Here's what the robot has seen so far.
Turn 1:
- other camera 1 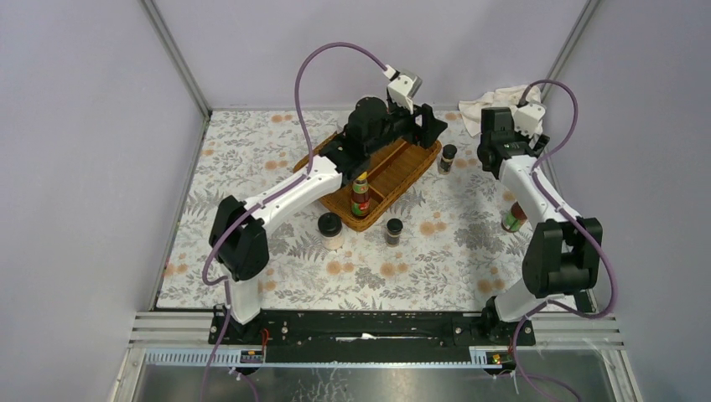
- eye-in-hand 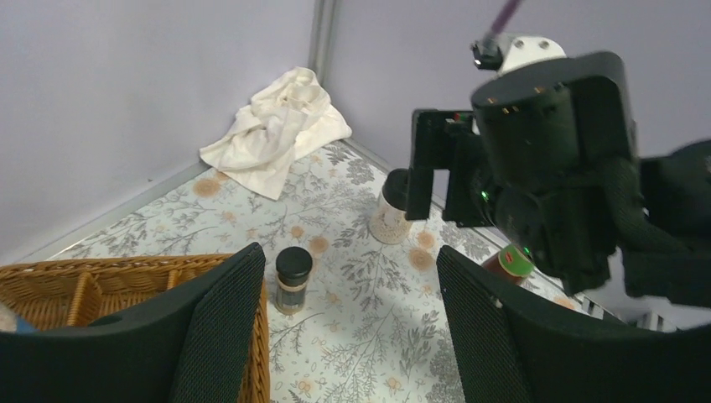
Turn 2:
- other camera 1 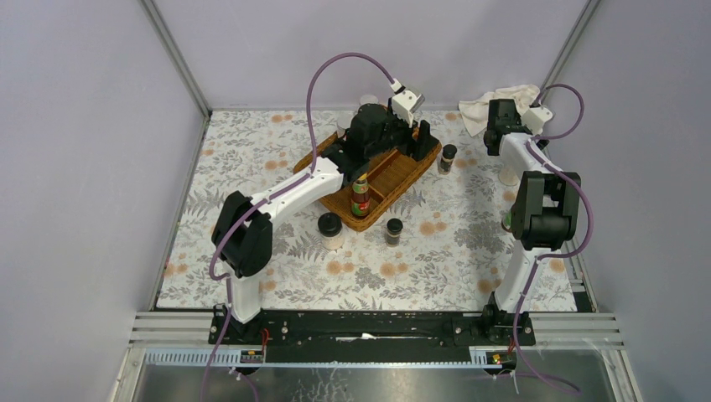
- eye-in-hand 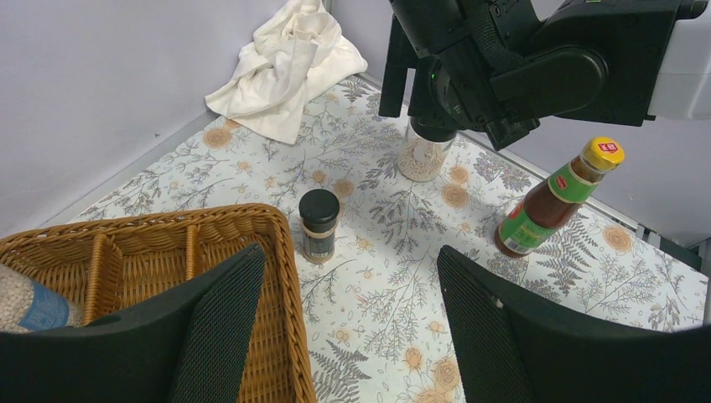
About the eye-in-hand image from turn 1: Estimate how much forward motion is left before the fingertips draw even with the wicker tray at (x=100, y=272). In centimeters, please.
I'd say 11.5 centimetres.
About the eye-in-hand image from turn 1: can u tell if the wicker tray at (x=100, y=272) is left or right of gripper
left
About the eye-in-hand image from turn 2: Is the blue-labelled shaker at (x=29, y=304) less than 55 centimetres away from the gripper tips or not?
yes
